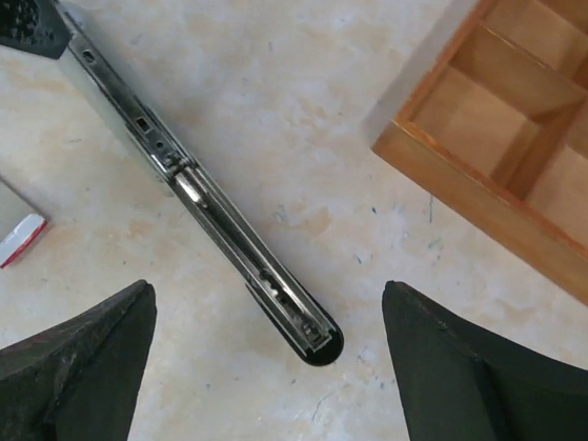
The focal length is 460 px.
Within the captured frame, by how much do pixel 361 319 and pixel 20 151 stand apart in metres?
0.240

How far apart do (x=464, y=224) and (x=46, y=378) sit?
0.274m

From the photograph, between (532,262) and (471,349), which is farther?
(532,262)

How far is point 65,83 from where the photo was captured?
296mm

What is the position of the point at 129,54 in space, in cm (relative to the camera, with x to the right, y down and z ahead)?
(-11.1, -11.2, 30.4)

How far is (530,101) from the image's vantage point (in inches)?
12.00

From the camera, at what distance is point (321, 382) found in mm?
274

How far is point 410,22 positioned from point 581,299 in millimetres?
221

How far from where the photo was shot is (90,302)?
10.62 inches

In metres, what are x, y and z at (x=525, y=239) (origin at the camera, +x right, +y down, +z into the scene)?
(0.140, 0.012, 0.278)

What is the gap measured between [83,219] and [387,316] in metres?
0.212

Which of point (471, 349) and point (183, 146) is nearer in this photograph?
point (471, 349)

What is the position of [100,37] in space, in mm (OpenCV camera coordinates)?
(-131, -123, 303)

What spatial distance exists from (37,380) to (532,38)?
37.3 cm

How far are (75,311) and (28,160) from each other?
100mm

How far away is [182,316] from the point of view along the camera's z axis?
0.274 m

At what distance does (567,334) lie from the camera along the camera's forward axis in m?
0.294

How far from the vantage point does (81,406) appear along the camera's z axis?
9.0 cm

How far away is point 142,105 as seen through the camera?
0.266 m

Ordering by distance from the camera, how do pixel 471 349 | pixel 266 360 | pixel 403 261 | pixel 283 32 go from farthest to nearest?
pixel 283 32 > pixel 403 261 > pixel 266 360 > pixel 471 349

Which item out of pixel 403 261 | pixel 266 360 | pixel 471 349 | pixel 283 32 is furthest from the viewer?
pixel 283 32

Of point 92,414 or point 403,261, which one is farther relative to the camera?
point 403,261

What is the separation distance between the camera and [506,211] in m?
0.264
